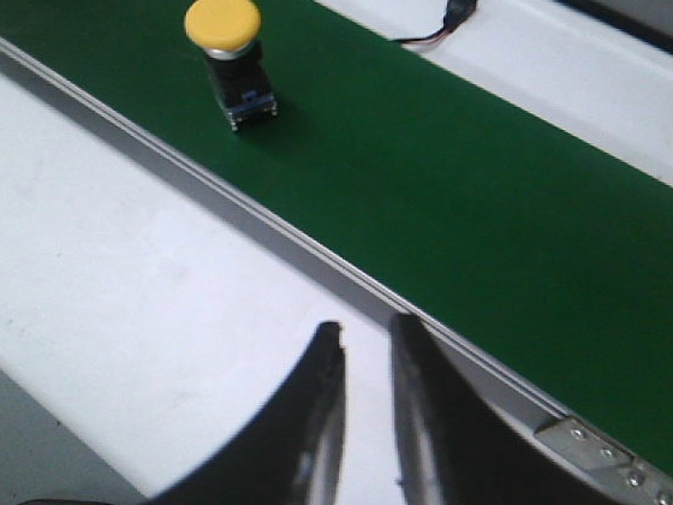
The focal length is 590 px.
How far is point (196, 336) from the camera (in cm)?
36.8
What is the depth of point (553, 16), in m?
0.50
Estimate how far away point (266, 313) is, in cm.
37.6
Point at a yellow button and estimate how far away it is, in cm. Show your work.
Position in the image: (222, 21)
Endpoints: (185, 21), (260, 21)
Size in pixels = 260 - 185 = 75 px
Actual size ~ 3.4 cm
Distance from the camera = focal length * actual size / size in pixels = 590 * 3.4 / 75 = 26.7 cm
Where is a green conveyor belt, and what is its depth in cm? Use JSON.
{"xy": [602, 283], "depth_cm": 31.6}
